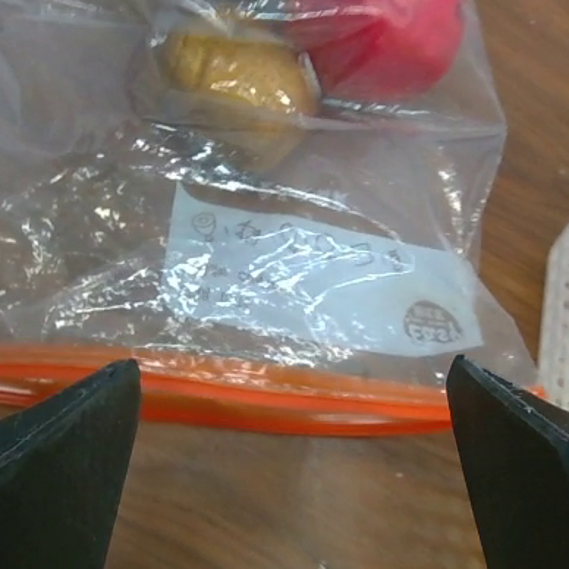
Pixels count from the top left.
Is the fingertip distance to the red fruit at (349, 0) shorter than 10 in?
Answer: Yes
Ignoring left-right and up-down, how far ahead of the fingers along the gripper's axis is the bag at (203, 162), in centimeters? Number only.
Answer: 12
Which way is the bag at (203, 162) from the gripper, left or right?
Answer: left
